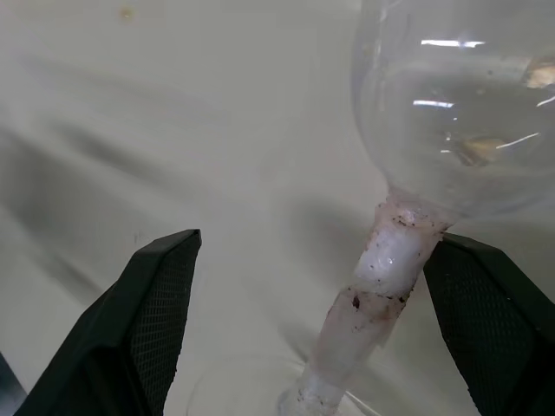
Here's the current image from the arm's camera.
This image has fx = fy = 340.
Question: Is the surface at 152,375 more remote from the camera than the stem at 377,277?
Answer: No.

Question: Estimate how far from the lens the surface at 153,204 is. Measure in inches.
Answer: 7.9 in.

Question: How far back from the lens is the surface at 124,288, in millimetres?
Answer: 67 mm.

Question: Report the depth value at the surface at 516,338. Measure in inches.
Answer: 2.4 in.

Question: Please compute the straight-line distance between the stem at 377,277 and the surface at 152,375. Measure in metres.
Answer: 0.057 m.

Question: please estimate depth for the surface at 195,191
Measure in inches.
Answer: 7.3 in.

